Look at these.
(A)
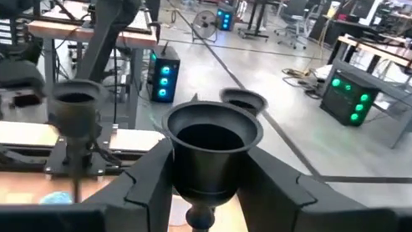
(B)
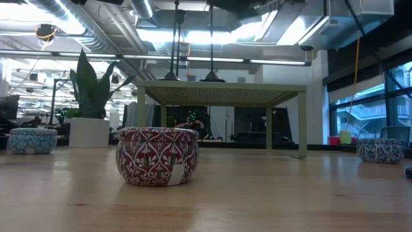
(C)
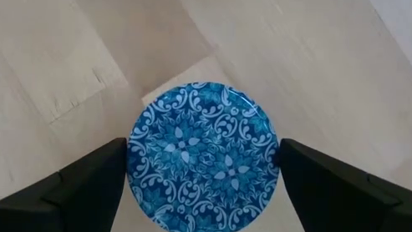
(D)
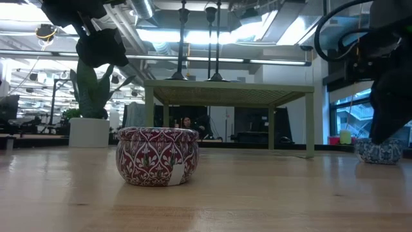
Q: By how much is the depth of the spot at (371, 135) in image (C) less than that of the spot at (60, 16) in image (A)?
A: 1.49 m
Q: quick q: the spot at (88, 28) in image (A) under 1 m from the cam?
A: no
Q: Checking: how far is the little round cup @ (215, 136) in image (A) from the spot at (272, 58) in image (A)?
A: about 5.16 m
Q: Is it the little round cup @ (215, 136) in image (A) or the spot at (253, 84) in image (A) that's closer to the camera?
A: the little round cup @ (215, 136) in image (A)
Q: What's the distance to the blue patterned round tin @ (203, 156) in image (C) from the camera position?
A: about 0.10 m
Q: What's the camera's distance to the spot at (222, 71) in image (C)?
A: about 0.14 m
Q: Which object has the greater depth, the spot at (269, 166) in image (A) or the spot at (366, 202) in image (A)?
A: the spot at (366, 202) in image (A)
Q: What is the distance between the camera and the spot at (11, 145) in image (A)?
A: about 0.58 m
